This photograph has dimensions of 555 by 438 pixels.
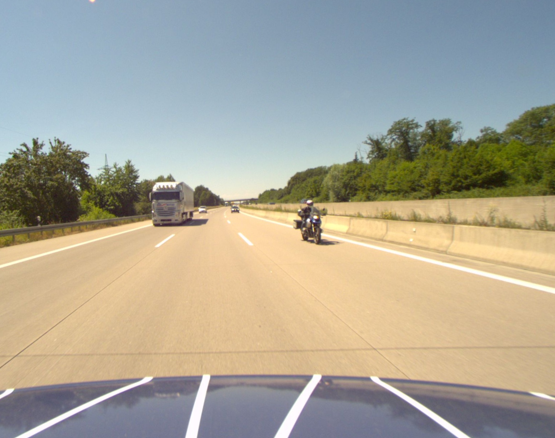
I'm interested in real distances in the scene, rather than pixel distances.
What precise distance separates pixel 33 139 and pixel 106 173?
24.6 metres

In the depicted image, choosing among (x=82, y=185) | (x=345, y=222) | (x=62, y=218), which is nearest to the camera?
(x=345, y=222)

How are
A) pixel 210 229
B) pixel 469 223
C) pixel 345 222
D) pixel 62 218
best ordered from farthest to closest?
pixel 62 218 > pixel 210 229 > pixel 345 222 > pixel 469 223

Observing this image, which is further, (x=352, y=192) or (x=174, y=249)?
(x=352, y=192)

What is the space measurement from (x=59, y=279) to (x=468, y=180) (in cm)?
4897

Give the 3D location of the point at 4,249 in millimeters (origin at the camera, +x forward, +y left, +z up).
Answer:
(12249, 12067, -1386)

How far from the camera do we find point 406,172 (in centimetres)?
5907

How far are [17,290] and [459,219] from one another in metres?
14.4

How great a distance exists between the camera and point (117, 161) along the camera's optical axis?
4638cm

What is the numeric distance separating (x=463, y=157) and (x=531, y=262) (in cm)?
4589

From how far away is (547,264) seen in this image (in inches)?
317

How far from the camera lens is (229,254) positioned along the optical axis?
10.9 metres

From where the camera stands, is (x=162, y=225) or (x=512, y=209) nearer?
(x=512, y=209)

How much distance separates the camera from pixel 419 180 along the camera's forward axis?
56.3m

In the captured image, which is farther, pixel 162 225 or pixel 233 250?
pixel 162 225

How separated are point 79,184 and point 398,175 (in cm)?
5127

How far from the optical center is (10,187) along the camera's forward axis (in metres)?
22.0

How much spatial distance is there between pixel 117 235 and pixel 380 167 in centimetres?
5855

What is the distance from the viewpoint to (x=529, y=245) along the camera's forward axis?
8.45 m

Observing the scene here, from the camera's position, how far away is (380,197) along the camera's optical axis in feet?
218

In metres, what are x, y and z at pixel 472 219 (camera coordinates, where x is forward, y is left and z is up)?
(13.26, -6.48, 0.02)

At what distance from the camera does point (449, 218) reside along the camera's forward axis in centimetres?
1185

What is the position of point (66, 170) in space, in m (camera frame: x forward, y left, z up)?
(26.14, 19.15, 4.40)
